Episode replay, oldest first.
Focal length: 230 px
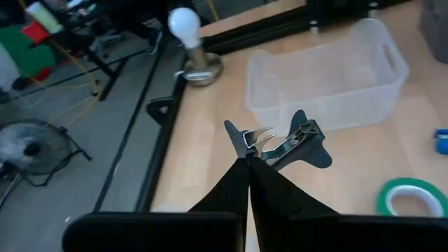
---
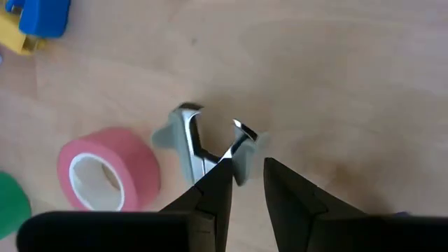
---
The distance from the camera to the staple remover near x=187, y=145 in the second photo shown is 0.13 m.
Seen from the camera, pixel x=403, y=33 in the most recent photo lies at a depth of 0.10 m.
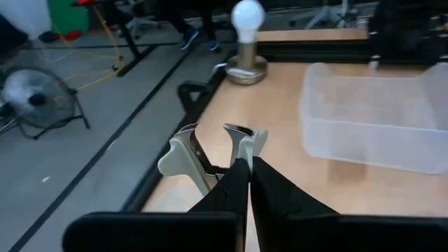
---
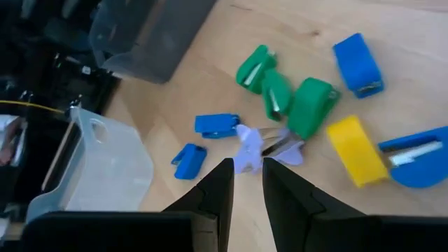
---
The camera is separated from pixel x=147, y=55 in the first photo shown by 2.76 m.
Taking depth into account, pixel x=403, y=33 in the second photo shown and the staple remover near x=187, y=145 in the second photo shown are 0.12 m apart.
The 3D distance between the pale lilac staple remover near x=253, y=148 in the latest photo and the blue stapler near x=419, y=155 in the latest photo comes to 0.08 m.
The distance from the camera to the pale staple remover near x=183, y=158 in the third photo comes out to 0.13 m.
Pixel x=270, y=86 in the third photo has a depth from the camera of 0.48 m.
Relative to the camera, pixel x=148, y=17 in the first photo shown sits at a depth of 2.42 m.
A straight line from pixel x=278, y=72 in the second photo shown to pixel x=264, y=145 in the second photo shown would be 0.04 m long.
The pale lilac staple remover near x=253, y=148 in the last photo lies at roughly 0.15 m from the camera.
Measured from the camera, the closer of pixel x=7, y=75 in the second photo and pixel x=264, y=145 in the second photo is pixel x=264, y=145 in the second photo.
